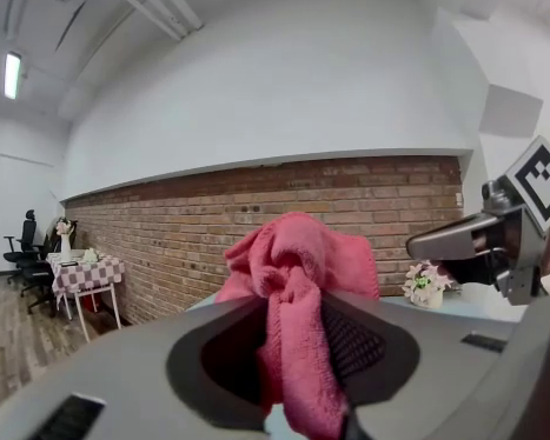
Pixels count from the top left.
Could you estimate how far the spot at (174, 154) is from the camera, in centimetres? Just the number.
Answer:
94.6
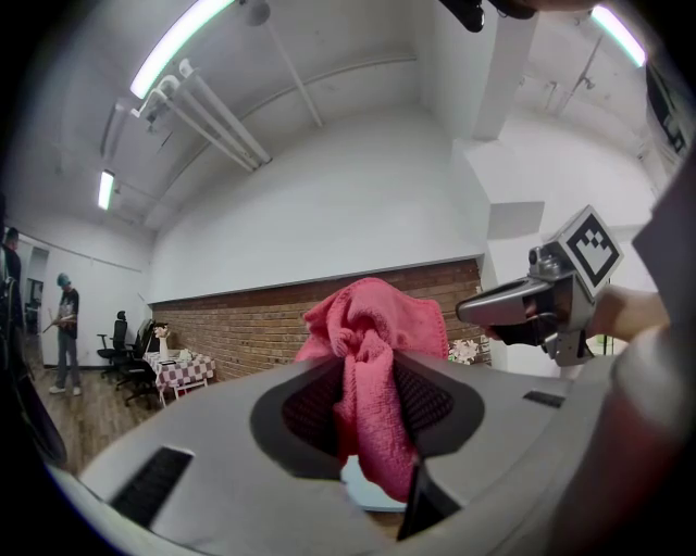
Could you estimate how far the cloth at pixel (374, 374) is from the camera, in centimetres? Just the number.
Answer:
10.1
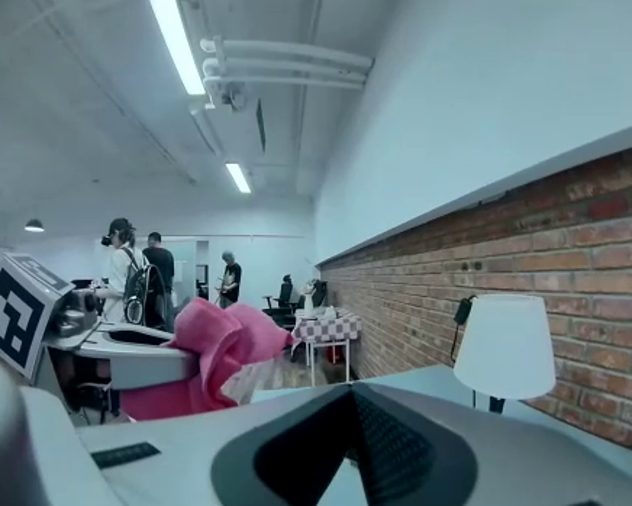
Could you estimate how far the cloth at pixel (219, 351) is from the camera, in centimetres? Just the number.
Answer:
16.4
